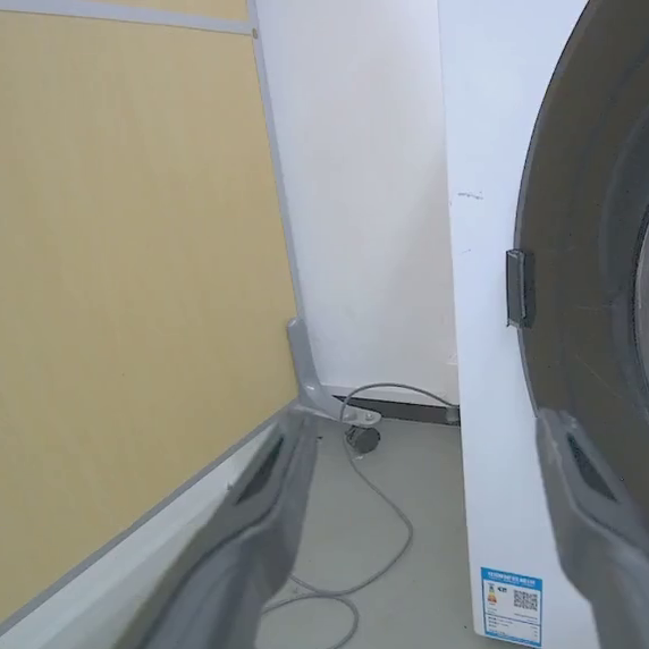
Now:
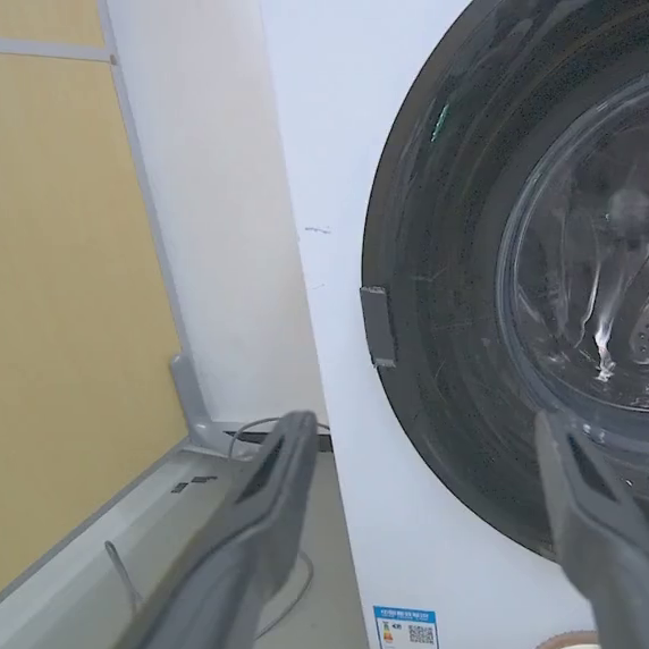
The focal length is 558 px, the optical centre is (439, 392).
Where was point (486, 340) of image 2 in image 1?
[620, 316]
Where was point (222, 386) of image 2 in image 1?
[331, 351]
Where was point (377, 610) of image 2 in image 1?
[484, 572]
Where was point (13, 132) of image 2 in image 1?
[166, 105]
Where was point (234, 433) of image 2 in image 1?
[343, 398]
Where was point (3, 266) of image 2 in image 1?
[154, 229]
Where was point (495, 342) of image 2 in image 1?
[629, 318]
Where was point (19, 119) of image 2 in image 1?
[172, 93]
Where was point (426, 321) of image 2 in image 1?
[565, 294]
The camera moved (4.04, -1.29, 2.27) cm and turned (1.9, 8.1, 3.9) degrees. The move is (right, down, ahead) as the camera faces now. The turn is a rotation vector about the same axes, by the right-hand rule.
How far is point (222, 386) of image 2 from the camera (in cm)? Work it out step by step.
Match in image 1: (331, 351)
Lens distortion: small
With the camera's turn undone = (331, 351) rotated by (-1.9, -8.1, -3.9) degrees = (245, 379)
Disparity in x = 245 − 222 = 23 px
Pixels from centre = 245 − 439 = -194 px
Depth = (focal length × move right − pixels from centre × move ahead) / disparity = (558 × 4.04 − (-194) × 2.27) / 23 = (2254.32 − (-440.38)) / 23 = 2694.7 / 23 = 117.2 cm
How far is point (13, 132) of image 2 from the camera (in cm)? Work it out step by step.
Match in image 1: (166, 105)
Lens distortion: too large to triangulate
Depth by eye ≈ 74.6 cm
